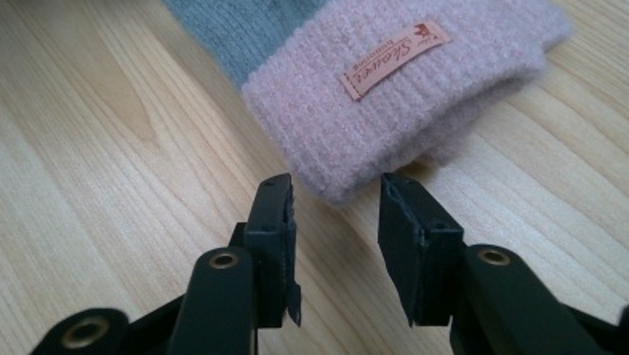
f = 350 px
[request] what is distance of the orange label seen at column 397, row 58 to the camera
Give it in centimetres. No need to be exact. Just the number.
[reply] 10
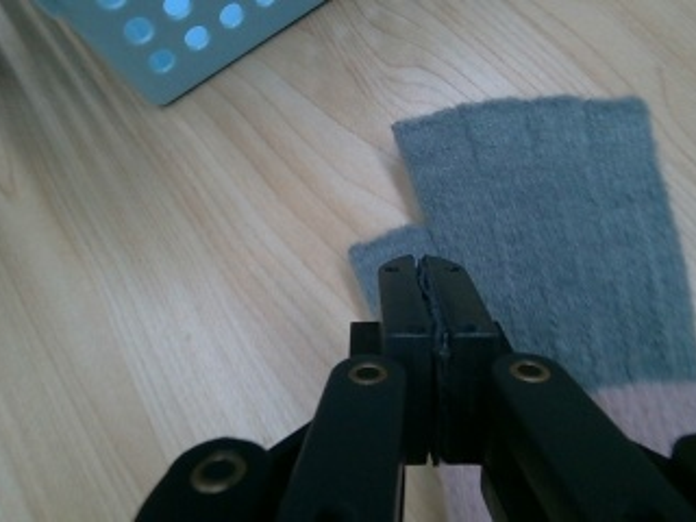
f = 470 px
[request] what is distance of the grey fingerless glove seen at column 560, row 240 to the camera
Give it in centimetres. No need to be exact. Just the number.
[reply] 16
